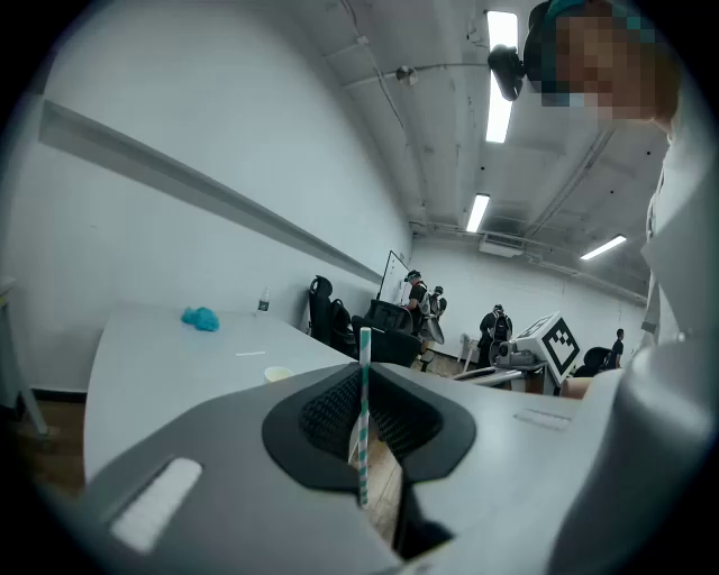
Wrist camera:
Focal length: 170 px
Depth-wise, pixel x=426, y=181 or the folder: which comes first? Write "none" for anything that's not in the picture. none
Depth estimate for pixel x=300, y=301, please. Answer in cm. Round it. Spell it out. one hundred seventy-two centimetres
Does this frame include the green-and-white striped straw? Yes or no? yes
